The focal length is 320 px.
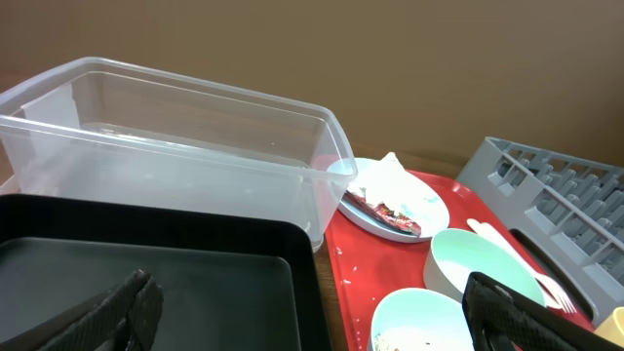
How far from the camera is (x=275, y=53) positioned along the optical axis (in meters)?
0.545

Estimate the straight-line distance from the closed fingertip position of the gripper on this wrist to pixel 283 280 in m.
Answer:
0.224

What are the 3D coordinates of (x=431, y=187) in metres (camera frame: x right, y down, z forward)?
(0.208, 0.020, 0.552)

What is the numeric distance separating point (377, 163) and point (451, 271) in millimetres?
211

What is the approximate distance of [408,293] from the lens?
27.6cm

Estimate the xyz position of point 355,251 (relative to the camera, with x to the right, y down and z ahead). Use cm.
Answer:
(5.0, 8.7, 36.7)

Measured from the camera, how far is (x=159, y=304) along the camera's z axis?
0.316 feet

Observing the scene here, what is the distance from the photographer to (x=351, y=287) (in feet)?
1.053

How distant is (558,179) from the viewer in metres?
0.623

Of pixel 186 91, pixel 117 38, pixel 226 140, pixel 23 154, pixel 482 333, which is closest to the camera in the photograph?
pixel 482 333

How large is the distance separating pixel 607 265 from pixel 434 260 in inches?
8.72

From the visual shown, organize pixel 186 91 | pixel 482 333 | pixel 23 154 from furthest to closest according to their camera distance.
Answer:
pixel 186 91 → pixel 23 154 → pixel 482 333

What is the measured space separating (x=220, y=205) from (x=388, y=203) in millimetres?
261

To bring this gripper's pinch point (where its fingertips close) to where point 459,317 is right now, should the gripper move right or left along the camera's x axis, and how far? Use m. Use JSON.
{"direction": "right", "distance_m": 0.130}

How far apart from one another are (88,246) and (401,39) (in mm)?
542

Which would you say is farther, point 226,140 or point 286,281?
point 226,140

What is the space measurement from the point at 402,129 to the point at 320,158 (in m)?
0.281

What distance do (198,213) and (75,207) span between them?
10.0 centimetres

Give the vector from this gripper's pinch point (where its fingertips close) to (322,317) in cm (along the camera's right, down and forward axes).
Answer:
(0.9, 7.6, 15.0)

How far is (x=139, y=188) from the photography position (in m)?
0.281

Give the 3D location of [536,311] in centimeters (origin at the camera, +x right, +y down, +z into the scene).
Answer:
(4.8, 2.9, 6.8)

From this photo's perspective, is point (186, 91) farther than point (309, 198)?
Yes

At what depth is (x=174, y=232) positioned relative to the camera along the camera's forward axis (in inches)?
11.64

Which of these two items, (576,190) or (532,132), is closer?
(576,190)

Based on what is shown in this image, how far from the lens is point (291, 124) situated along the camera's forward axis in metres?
0.450

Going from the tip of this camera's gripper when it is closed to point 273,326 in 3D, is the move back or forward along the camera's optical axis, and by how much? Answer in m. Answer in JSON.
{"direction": "forward", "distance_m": 0.169}

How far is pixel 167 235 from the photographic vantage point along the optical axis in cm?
29.6
